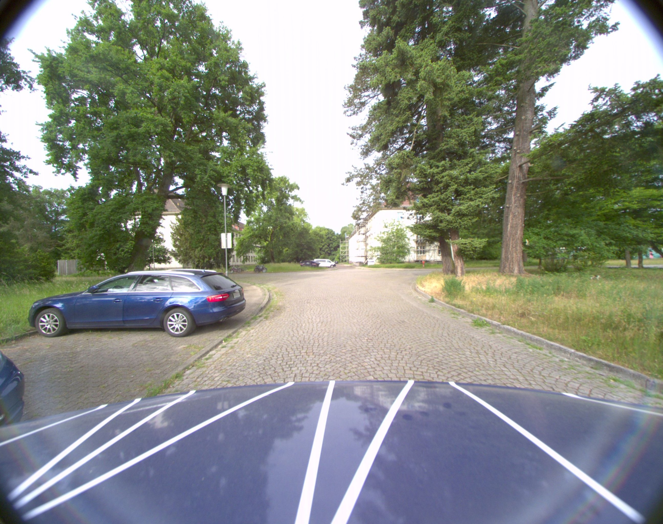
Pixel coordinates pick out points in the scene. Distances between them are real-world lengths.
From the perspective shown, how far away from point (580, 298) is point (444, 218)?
6.55 m

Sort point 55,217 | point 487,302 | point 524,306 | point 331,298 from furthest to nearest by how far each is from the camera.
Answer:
point 55,217, point 331,298, point 487,302, point 524,306

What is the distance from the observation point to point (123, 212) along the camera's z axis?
16.8 meters

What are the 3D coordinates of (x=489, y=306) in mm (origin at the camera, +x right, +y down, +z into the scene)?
(4505, 1192, 6706)

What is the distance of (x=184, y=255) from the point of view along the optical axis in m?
37.0

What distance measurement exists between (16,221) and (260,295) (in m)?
17.8

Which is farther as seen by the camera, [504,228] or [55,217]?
[55,217]

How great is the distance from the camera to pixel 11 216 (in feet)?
48.2

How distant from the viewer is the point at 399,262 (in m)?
42.2

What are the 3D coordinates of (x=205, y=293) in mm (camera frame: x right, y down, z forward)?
(-2766, 626, 5074)

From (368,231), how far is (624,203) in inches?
1674

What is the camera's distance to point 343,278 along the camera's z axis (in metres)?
20.2

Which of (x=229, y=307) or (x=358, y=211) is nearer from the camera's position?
(x=229, y=307)

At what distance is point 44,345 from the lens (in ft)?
16.4

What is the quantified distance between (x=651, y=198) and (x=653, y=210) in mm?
3602

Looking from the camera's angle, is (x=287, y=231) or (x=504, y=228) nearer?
(x=504, y=228)

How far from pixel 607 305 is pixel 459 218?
7.09 meters

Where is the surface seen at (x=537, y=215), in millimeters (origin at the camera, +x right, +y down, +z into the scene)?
(13229, -3197, 15081)

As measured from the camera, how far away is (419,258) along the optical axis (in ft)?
156

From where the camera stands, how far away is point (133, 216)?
16489 millimetres

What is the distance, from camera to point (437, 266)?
3535 centimetres

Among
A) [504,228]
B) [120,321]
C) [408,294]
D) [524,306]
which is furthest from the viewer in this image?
[504,228]

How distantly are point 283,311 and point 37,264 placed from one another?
80.6ft
